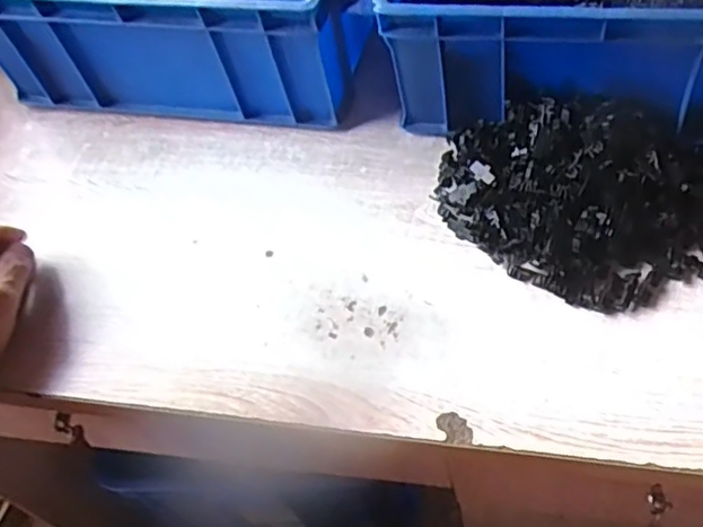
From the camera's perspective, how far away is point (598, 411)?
42.5 centimetres

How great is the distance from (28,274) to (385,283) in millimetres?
274

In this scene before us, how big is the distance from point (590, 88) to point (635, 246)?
147mm

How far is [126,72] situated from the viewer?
2.198 feet

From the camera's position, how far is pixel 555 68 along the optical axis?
1.752ft

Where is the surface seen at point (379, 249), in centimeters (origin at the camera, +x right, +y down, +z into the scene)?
(2.4, -1.0, 53.7)

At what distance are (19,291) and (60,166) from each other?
0.575 ft

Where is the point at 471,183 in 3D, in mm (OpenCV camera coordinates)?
(97, -64, 542)

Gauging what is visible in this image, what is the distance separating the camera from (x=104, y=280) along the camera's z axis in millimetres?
592

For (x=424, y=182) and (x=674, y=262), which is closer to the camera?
(x=674, y=262)

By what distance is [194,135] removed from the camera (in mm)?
659

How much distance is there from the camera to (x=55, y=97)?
70.0 cm

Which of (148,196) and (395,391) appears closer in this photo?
(395,391)

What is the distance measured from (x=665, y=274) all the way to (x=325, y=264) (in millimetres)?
257

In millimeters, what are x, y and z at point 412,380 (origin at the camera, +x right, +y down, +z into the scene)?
(43, 81, 462)

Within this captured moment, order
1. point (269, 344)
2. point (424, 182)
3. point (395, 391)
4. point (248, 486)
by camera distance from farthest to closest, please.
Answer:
point (248, 486) → point (424, 182) → point (269, 344) → point (395, 391)

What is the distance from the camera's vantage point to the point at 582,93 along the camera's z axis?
1.771 feet

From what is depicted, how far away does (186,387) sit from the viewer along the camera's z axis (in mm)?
500

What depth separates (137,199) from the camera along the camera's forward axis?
63.2cm

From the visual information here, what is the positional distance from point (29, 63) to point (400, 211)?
1.175 feet

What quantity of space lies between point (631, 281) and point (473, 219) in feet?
0.42

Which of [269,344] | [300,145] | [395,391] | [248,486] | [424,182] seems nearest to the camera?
[395,391]

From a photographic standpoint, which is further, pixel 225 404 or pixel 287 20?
pixel 287 20
